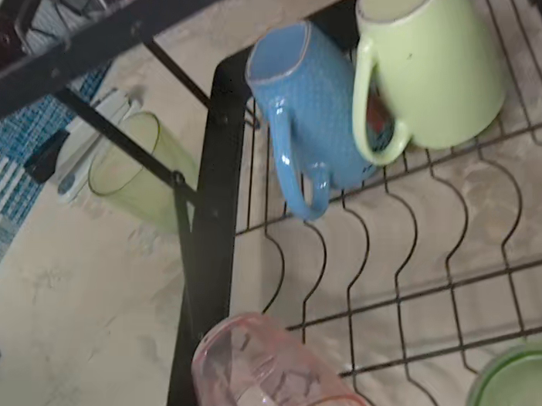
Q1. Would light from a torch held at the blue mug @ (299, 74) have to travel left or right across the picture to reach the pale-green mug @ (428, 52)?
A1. Right

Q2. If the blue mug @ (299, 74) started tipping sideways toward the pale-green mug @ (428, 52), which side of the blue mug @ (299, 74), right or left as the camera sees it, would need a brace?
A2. Right

